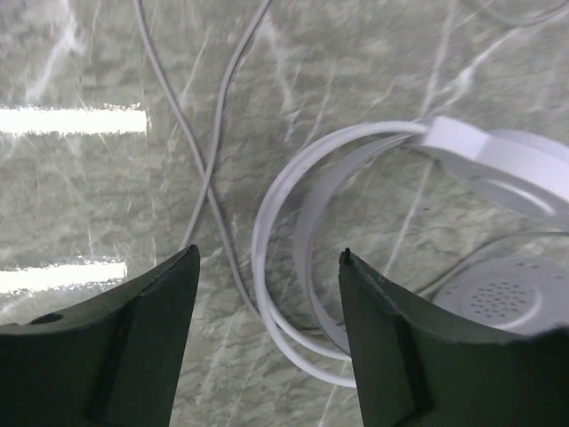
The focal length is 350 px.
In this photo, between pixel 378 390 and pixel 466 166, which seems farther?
pixel 466 166

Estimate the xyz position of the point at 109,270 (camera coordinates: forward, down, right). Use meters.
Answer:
(0.219, 0.035, -0.110)

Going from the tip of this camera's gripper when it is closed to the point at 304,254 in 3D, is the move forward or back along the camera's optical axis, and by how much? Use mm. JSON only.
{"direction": "forward", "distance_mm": 64}

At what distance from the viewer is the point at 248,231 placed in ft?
0.79

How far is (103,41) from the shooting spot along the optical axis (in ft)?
0.63

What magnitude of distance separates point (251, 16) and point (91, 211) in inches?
6.05

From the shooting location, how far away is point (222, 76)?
0.704 ft

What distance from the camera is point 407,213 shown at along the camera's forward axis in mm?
272

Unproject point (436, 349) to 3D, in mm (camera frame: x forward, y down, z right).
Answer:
(56, 22, 25)

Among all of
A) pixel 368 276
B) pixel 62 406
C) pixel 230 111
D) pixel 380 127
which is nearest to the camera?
pixel 62 406

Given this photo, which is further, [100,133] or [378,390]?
[100,133]

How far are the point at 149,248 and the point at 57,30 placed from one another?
132 millimetres

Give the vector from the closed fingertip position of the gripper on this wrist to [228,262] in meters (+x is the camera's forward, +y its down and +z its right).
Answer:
(0.091, 0.015, -0.032)

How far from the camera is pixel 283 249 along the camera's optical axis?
249mm

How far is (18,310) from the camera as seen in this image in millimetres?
209

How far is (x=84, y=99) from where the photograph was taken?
19.6 cm

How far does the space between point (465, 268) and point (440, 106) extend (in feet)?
0.46

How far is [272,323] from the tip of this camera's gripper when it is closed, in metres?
0.08

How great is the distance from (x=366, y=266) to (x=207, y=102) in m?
0.15

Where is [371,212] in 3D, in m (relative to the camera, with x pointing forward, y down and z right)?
(0.263, -0.003, 0.066)

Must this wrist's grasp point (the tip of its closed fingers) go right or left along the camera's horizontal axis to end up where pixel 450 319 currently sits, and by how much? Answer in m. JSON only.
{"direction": "right", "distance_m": 0.047}

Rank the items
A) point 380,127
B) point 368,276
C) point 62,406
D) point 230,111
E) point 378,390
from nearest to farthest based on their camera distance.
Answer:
1. point 62,406
2. point 378,390
3. point 368,276
4. point 380,127
5. point 230,111

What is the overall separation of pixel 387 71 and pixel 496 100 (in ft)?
0.33

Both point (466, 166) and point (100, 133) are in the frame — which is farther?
point (466, 166)

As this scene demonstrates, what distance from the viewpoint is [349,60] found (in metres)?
0.23

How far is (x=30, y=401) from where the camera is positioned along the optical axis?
5.5cm

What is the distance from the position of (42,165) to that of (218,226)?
107mm
